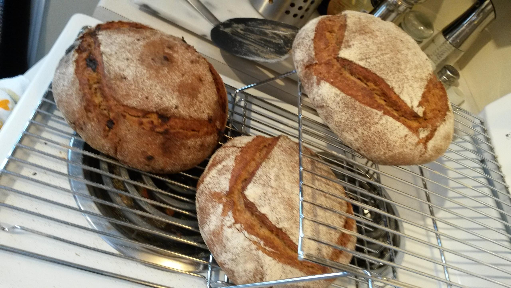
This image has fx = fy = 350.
- object width the crusty bread loaf located at (141, 97): 220 millimetres
- the crusty bread loaf located at (141, 97) depth (from camera): 429 millimetres
